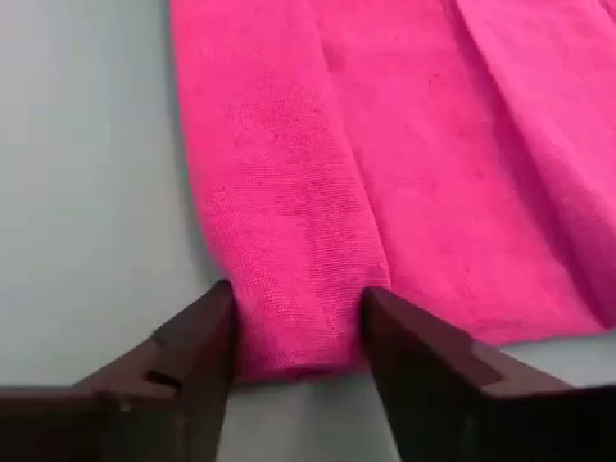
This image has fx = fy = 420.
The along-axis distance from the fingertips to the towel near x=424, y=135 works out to 4.2 centimetres.
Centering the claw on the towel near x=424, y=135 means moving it 4.3 centimetres to the right and 3.8 centimetres up.
